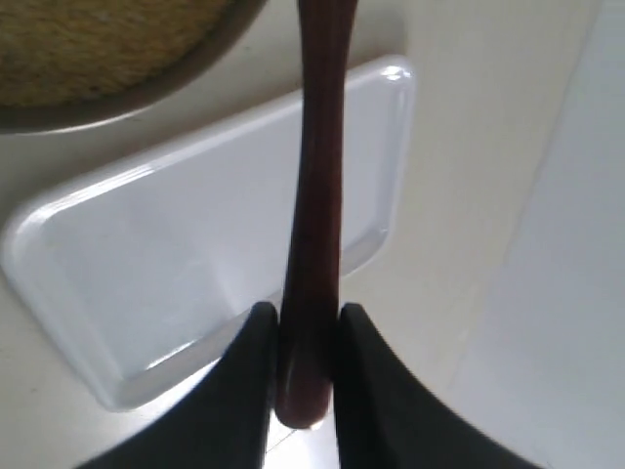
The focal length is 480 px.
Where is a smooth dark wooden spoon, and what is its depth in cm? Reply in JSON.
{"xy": [309, 313], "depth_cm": 10.6}
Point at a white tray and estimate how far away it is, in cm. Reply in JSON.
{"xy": [142, 261], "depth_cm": 27.0}
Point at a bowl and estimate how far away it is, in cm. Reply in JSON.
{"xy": [65, 117], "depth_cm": 13.1}
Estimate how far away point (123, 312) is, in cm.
28.4
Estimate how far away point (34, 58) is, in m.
0.125
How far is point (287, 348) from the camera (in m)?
0.107
